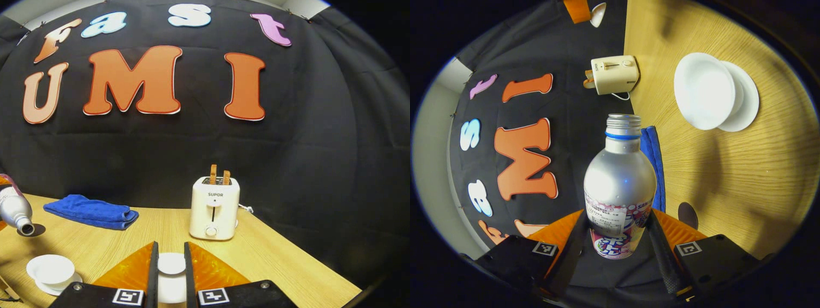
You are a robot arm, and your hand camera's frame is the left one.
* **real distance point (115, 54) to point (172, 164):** 0.542 metres
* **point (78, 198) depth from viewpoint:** 0.542 metres
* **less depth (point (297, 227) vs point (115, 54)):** Point (115, 54)
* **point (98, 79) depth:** 0.506 metres
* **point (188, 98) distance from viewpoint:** 0.565 metres
